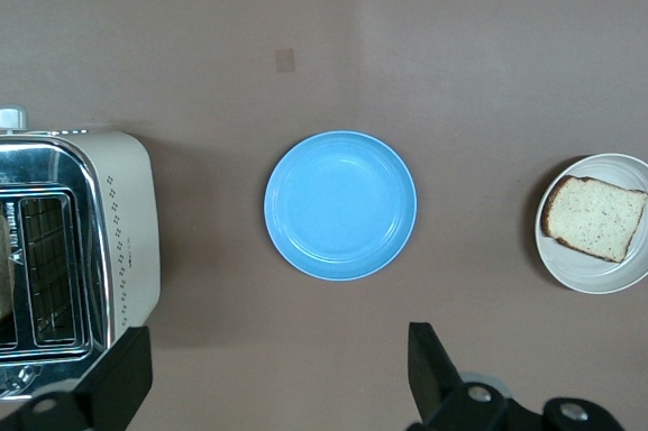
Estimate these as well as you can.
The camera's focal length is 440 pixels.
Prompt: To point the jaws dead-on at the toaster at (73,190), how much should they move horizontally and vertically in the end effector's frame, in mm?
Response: left 202, up 24

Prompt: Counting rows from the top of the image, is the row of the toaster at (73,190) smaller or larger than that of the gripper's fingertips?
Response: smaller

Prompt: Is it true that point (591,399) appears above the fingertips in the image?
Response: no

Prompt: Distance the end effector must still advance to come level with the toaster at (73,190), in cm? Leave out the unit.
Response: 22.5

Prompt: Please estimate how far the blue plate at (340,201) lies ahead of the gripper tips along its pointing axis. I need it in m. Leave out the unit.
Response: 0.418

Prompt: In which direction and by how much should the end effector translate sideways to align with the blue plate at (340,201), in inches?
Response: right 2.0

